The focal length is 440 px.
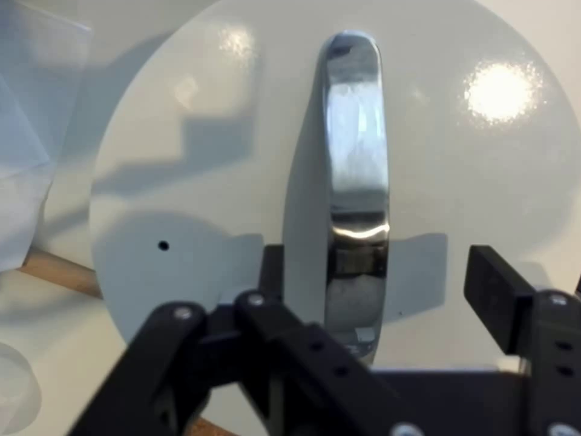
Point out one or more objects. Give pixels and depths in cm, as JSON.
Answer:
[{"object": "lid", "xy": [483, 194], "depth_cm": 17.7}, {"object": "shiny metal strap handle", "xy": [356, 140], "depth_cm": 15.0}]

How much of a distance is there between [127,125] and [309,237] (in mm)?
82

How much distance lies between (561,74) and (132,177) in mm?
270

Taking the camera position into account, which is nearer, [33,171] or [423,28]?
[423,28]

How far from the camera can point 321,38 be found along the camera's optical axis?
0.534ft

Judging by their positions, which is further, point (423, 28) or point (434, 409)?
point (423, 28)

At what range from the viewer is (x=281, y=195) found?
176 millimetres

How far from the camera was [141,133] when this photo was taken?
0.169 metres

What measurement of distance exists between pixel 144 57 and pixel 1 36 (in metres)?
0.084

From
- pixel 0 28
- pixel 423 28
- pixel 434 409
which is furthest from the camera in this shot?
pixel 0 28

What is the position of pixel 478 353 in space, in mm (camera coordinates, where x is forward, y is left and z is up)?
(191, -81, -59)

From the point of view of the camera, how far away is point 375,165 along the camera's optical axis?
148 mm

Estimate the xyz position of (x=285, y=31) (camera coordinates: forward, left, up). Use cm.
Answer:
(16.2, 0.2, 6.8)

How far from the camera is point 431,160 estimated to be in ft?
0.568

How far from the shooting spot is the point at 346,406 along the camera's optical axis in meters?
0.075

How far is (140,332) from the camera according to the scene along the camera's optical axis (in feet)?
0.348

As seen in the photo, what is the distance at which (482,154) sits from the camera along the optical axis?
0.567 ft

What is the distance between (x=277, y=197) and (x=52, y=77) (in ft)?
0.619
